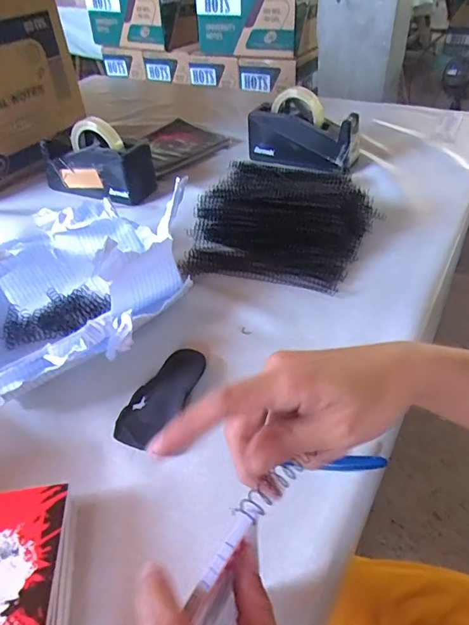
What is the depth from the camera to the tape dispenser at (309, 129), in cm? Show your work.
Edge pixels: (247, 128), (359, 128)
Physical size across the line of sight ≈ 21.1 cm
Size in pixels = 359 - 247 = 112 px
Focal length ≈ 440 px
Depth = focal length * physical size / size in pixels = 440 * 21.1 / 112 = 82.9 cm
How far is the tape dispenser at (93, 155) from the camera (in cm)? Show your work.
Edge pixels: (42, 147), (154, 169)
Physical size across the line of sight ≈ 20.2 cm
Size in pixels = sqrt((154 - 42)^2 + (169 - 147)^2) = 114 px
Depth = focal length * physical size / size in pixels = 440 * 20.2 / 114 = 78.0 cm
